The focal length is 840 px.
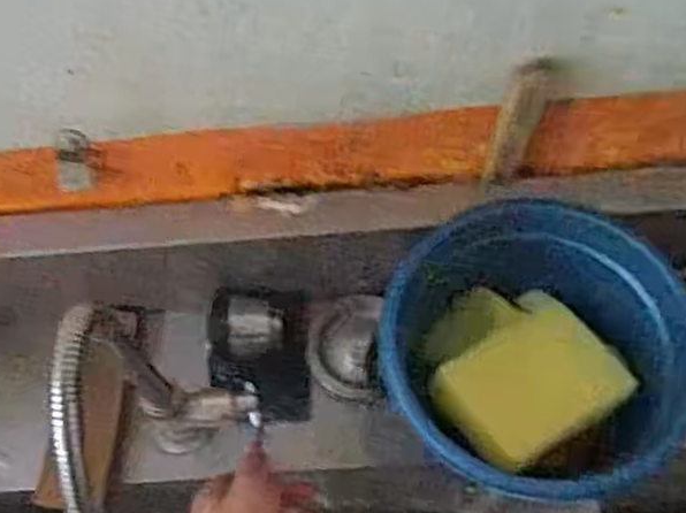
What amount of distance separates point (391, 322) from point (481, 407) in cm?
7.7

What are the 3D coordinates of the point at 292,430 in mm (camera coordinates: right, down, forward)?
(-38, 132, 633)

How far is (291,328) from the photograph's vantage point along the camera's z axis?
0.636m

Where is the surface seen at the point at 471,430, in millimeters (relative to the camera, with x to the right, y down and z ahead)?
(79, 107, 518)

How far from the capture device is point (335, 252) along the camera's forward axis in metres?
0.644

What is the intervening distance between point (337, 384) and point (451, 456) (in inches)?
6.08

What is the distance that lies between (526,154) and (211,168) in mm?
207

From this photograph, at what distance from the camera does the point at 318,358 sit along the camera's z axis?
644 mm

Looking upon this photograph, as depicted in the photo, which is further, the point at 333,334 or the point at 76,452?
the point at 333,334

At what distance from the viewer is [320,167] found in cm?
57.3

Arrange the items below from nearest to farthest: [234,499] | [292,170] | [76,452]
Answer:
[76,452] < [234,499] < [292,170]

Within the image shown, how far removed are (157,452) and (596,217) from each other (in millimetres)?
360

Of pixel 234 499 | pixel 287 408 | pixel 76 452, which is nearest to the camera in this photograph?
pixel 76 452

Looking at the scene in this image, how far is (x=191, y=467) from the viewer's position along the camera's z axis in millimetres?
635

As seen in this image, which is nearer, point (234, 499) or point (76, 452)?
point (76, 452)

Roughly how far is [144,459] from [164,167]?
0.226 metres

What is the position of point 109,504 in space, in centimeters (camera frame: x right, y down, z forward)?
(-17.1, 18.2, 60.5)

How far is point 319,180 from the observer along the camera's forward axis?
57.8cm

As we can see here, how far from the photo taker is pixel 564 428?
0.521m

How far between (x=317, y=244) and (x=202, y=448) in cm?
17.9

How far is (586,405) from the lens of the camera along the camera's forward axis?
1.746 ft

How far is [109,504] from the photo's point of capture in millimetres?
605
